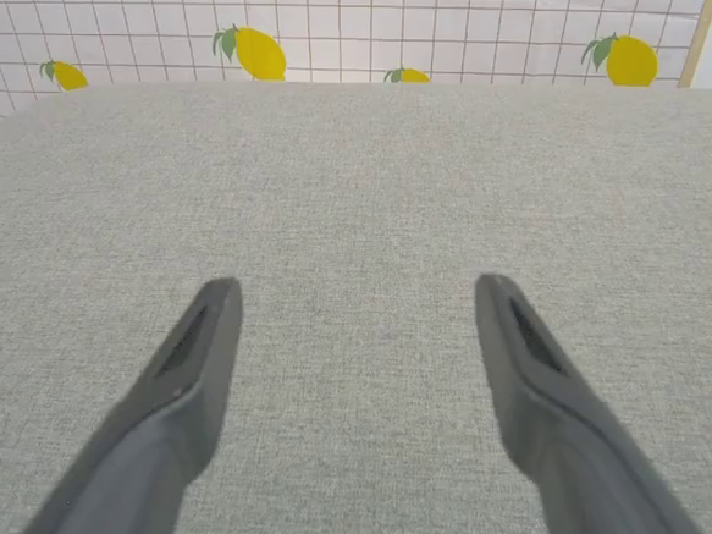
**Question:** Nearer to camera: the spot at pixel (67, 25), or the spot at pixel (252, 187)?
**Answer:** The spot at pixel (252, 187).

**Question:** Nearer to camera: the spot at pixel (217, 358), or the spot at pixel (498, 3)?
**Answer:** The spot at pixel (217, 358).

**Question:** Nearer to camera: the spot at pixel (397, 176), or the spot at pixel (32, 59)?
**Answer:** The spot at pixel (397, 176).

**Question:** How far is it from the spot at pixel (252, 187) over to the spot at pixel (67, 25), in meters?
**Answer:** ~0.828m.

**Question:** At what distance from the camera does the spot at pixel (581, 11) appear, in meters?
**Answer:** ~0.890m.

